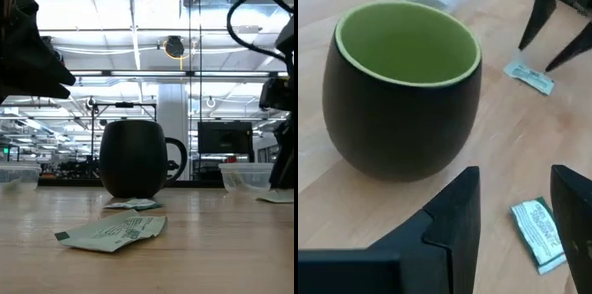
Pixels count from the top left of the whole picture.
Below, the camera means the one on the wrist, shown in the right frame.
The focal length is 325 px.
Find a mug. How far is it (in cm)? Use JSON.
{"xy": [406, 86], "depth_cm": 16.6}
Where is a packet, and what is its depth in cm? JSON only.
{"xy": [540, 230], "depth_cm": 24.9}
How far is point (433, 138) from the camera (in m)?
0.194
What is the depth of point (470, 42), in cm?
21.2
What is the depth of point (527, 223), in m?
0.250
